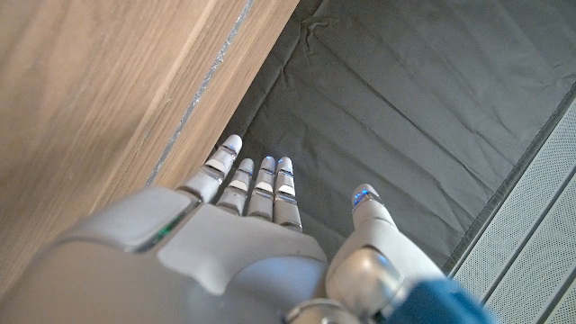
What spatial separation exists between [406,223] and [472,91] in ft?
1.342

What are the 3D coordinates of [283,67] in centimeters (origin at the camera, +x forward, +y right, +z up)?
(52.8, -2.2, 24.8)

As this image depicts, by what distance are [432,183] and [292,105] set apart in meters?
0.477

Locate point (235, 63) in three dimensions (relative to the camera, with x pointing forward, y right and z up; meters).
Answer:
(0.344, -0.095, 0.167)

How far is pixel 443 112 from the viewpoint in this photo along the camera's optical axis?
592 mm

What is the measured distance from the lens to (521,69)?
60.1cm

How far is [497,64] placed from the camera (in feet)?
1.939

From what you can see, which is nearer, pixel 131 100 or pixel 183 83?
pixel 131 100

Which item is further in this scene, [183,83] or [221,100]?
[221,100]

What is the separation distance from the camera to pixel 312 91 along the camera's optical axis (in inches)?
21.38

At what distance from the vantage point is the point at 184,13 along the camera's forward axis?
173 millimetres

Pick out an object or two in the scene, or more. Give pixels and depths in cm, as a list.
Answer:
- dark curtain (423,108): 58.4 cm

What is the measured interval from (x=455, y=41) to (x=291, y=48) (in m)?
0.470

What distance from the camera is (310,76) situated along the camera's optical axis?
21.20 inches

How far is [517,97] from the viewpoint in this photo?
0.611 metres

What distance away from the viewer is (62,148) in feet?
0.453

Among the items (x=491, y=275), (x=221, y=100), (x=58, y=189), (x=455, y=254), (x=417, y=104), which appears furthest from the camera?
(x=491, y=275)

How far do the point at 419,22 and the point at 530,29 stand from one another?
13.51 inches
